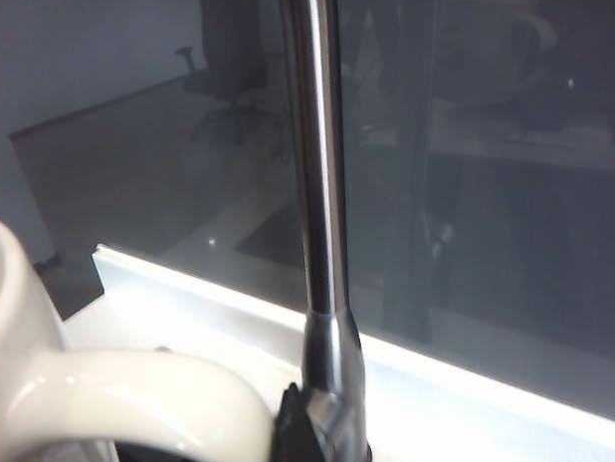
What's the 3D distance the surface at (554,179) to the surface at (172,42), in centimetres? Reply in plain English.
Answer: Straight-line distance, the surface at (554,179) to the surface at (172,42): 26.7 centimetres.
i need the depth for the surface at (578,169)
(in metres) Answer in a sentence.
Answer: The distance between the lens and the surface at (578,169) is 0.226 metres.
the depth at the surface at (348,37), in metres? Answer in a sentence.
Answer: The distance from the camera to the surface at (348,37) is 0.255 metres.
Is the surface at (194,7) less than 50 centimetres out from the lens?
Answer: yes
